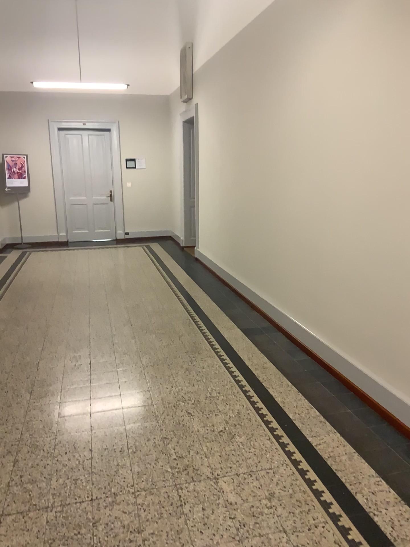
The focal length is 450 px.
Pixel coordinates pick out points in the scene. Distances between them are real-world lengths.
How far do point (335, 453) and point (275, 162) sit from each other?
2718 millimetres

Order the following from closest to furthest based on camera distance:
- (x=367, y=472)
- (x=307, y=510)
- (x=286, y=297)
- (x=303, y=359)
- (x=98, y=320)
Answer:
(x=307, y=510) → (x=367, y=472) → (x=303, y=359) → (x=286, y=297) → (x=98, y=320)

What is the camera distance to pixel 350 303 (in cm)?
319

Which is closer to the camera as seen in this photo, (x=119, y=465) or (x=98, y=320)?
(x=119, y=465)

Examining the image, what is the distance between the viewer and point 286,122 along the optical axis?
13.2 feet

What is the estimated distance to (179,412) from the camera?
2.89 meters

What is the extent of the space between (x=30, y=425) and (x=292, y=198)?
8.87ft

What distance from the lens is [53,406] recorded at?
2.95 meters

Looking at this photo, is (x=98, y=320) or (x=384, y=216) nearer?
(x=384, y=216)

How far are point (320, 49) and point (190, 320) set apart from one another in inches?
104

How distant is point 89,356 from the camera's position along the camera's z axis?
3721 millimetres

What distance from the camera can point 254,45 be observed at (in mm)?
4656

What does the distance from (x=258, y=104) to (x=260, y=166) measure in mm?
629

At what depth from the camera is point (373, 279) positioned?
2.90 meters

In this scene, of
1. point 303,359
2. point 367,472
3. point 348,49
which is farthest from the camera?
point 303,359

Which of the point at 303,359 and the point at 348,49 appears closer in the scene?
the point at 348,49

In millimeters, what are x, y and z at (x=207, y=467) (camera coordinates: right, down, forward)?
(16, 1036, 2348)

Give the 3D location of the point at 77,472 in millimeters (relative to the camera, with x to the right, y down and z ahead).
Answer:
(-648, 1042, 2312)

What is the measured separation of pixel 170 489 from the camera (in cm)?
219

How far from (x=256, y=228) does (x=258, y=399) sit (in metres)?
2.27

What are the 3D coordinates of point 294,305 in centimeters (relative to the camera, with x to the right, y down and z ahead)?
(82, 34, 409)

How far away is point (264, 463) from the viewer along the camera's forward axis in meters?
2.38

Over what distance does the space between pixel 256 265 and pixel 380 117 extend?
246cm
